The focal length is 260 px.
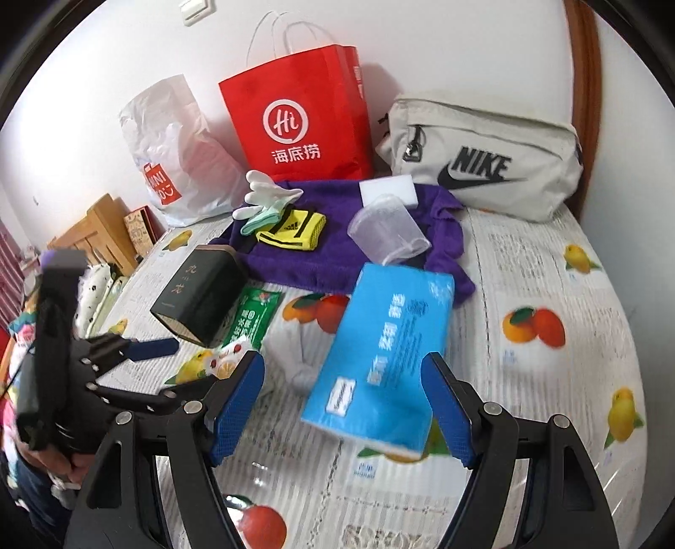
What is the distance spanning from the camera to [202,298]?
0.884ft

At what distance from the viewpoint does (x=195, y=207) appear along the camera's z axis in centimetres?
45.4

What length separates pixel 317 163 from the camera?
423mm

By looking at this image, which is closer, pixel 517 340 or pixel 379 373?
pixel 379 373

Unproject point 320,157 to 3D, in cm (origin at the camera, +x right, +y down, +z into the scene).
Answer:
(-3.9, -22.5, 41.2)

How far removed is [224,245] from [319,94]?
0.895ft

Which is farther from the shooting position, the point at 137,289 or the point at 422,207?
the point at 137,289

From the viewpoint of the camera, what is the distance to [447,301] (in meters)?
0.203

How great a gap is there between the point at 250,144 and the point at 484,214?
43.6 centimetres

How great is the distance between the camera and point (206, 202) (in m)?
0.456

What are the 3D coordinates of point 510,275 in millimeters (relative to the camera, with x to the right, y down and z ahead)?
(207, -14, 273)

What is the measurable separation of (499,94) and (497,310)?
0.449 metres

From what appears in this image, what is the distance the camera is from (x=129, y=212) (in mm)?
739

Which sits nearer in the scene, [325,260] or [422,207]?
[325,260]

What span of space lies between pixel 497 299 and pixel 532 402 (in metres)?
0.123

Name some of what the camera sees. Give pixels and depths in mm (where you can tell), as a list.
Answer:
- beige Nike bag (485, 161): 311 mm
- clear mesh pouch (388, 235)
- purple towel (321, 258)
- white sponge (388, 188): 357 mm
- white sock (300, 359): 251 mm
- dark green tin (198, 292): 267 mm

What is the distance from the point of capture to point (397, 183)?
35.5cm

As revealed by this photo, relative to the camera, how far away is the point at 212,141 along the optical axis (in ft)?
1.386
